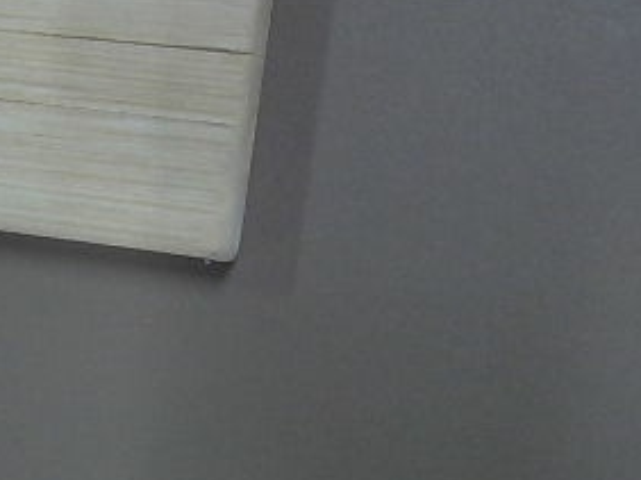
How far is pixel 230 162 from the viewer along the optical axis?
321mm

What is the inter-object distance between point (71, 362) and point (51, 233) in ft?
0.146

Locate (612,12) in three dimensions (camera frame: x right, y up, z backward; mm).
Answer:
(87, 68, -318)

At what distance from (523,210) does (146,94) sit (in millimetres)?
122

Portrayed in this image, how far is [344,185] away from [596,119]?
7.9 cm

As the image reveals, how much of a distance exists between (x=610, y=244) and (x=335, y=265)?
83 mm

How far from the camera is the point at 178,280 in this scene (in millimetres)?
338

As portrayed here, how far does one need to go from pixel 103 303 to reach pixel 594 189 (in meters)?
0.159

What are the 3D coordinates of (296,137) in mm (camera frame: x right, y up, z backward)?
(-8, 33, -333)

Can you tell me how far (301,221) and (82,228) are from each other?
6.9cm

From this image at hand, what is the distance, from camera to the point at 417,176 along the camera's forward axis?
326 mm

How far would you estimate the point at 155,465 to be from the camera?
0.338 metres

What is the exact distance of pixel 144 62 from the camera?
32.6 cm

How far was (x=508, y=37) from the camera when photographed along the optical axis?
1.059 feet

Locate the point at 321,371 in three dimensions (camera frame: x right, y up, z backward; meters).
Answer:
(0.000, -0.041, -0.329)

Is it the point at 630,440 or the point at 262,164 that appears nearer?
the point at 630,440

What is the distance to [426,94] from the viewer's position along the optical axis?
1.071 ft

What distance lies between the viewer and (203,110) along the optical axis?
32.3 centimetres

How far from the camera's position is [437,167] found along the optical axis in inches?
12.80
